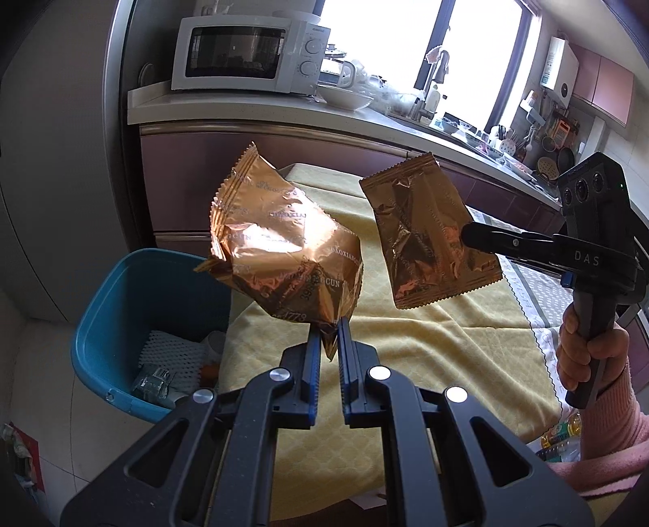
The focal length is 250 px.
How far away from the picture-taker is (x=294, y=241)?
0.365ft

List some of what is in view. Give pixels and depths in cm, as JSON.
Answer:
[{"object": "yellow-clothed table", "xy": [426, 345], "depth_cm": 20.9}, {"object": "puffed copper wrapper", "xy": [284, 251], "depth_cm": 10.4}]

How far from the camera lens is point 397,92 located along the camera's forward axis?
3.026ft

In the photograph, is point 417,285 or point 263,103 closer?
point 417,285

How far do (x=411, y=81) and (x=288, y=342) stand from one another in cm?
145.6

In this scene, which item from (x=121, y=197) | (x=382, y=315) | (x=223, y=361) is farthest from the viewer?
(x=121, y=197)

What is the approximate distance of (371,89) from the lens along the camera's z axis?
923 mm

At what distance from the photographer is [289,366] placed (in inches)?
3.47

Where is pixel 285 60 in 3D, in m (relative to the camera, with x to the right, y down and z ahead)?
(-0.117, -0.563, 0.522)

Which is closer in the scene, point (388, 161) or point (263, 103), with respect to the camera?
point (263, 103)

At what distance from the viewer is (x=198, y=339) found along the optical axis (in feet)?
1.131

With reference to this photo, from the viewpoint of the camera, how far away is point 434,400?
0.072 m

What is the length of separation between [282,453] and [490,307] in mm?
291

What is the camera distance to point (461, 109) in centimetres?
124.6

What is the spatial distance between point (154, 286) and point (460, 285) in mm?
359

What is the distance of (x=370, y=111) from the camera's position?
77.8cm

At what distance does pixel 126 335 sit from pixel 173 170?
42.8 centimetres

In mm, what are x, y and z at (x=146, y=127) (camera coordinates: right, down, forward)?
(-422, -316, 405)
